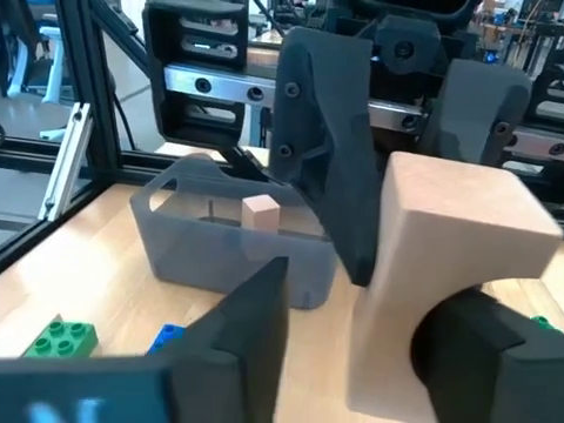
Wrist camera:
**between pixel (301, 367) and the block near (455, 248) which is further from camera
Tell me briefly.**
Of pixel (301, 367) and the block near (455, 248), the camera is farther from pixel (301, 367).

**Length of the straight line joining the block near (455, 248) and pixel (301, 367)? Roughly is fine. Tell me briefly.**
The block near (455, 248) and pixel (301, 367) sit about 25 cm from each other.

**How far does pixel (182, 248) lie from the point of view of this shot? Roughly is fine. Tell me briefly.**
Pixel (182, 248) appears at a camera distance of 34 cm.

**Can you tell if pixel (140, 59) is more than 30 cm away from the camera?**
Yes.

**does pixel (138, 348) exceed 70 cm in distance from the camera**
No.

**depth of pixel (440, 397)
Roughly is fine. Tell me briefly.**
Pixel (440, 397) sits 8 cm from the camera.

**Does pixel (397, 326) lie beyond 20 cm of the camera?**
No.

